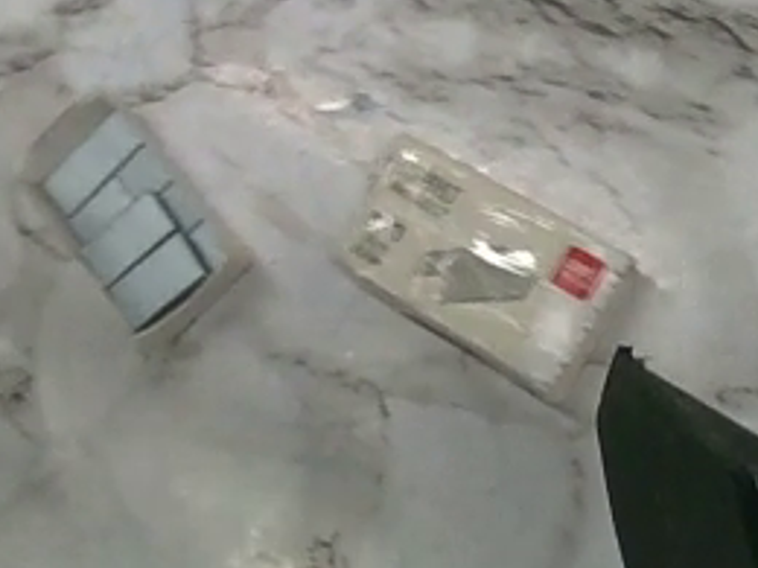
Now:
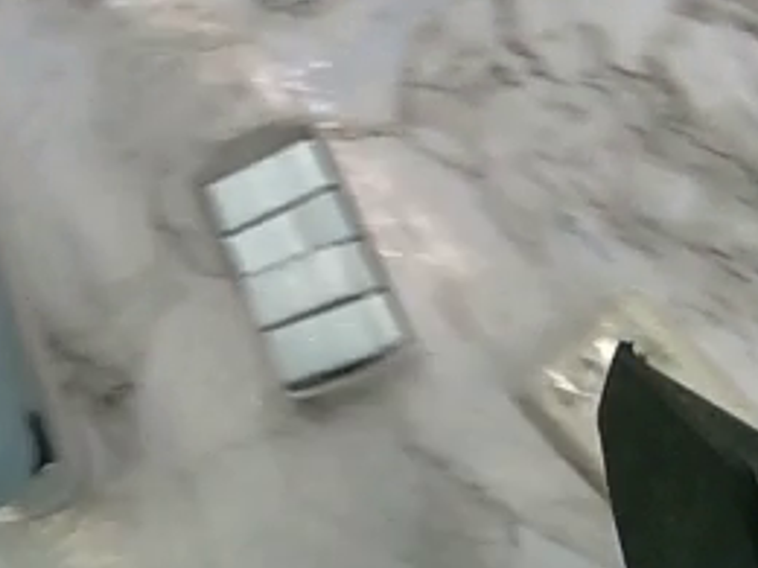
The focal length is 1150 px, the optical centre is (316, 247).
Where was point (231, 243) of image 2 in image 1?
[75, 222]
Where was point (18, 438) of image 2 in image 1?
out of view
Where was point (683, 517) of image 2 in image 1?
on the gripper
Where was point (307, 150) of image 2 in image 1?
[117, 119]
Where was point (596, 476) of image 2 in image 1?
[445, 326]
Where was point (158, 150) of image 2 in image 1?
[8, 167]
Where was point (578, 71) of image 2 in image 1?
out of view
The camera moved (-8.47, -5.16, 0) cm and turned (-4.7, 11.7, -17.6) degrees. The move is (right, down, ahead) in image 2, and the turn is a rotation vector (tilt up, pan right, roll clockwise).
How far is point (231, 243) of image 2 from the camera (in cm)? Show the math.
Same point in image 1: (75, 222)
Lens distortion: small
With the camera's turn undone = (75, 222) rotated by (4.7, -11.7, 17.6) degrees = (-148, 9)
Shift in x = -148 - 231 = -379 px
Pixels from centre = -148 - 316 = -464 px
Depth = (focal length * move right - pixels from centre * move ahead) / shift = (1150 * (-8.47) - (-464) * 0) / (-379) = (-9740.5 - 0) / (-379) = -9740.5 / (-379) = 25.7 cm
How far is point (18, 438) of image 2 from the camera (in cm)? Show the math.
Same point in image 1: out of view, so can't triangulate
Estimated depth ≈ 21.6 cm
